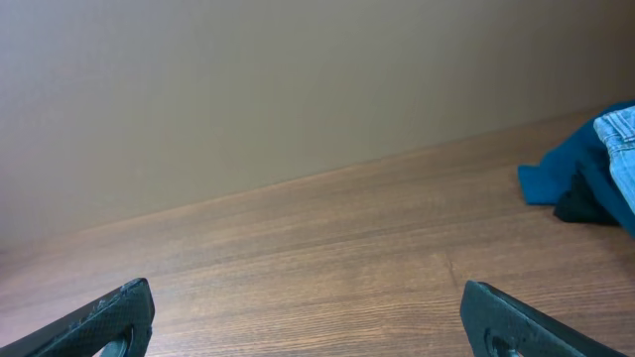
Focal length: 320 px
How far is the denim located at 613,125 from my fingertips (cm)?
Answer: Approximately 42.3 cm.
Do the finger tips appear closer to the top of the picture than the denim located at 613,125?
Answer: No.
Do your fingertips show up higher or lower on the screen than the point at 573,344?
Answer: Higher.
